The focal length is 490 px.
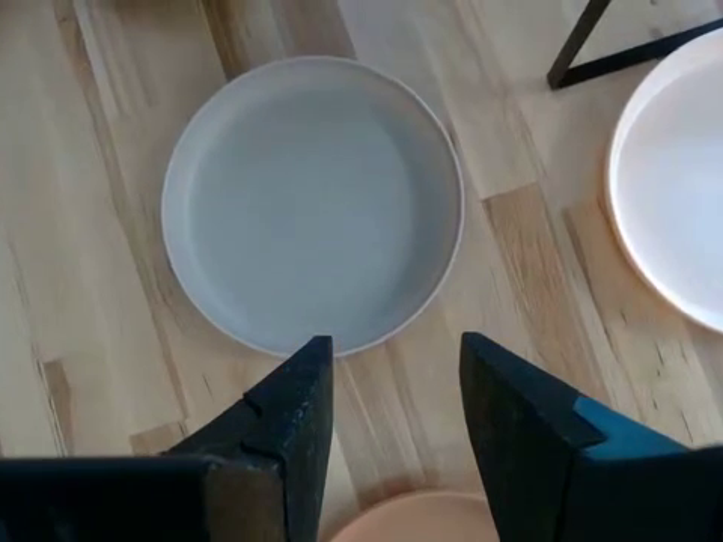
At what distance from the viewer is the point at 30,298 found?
327mm

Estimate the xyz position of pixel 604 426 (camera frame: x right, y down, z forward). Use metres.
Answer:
(0.032, 0.021, 0.066)

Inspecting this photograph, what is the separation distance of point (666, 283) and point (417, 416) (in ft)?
0.560

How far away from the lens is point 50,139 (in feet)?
1.099

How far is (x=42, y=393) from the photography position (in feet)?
1.055

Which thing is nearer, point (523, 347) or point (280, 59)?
point (523, 347)

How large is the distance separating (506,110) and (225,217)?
194mm

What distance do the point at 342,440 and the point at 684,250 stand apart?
0.239 metres

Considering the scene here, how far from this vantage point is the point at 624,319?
30.0cm

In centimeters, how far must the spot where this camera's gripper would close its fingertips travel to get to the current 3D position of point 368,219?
21.2

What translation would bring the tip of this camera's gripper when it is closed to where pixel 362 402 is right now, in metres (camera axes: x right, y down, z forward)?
(-0.008, 0.064, 0.198)

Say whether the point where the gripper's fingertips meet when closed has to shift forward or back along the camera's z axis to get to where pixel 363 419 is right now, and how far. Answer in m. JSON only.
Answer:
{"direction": "forward", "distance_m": 0.197}

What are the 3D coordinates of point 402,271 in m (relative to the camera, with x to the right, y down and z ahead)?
(0.026, 0.001, 0.310)

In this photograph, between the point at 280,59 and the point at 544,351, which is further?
the point at 280,59

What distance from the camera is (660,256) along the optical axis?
0.300 m

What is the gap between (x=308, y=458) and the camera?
7.2cm

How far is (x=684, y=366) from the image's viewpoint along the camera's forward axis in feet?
0.968

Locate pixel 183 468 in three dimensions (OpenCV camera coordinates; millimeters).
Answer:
(-13, 14, 35)

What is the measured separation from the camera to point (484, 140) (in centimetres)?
31.4

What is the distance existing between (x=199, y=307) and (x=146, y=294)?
0.161ft

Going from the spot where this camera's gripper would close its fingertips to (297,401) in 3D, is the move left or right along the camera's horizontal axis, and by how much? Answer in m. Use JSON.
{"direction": "left", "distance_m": 0.018}

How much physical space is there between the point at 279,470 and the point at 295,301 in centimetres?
26.0

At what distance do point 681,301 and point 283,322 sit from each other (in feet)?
0.782

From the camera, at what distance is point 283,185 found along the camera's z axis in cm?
32.0
